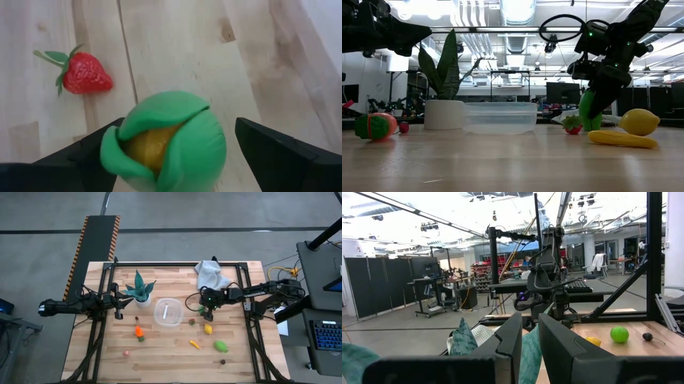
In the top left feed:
For the TCP to aim directly at the toy strawberry at (85, 74), the required in-plane correction is 6.9 cm left and 2.7 cm up.
From the lens, the yellow core at (165, 138) is about 6.4 cm away.
Relative to my fingers, the yellow core at (165, 138) is on my left.
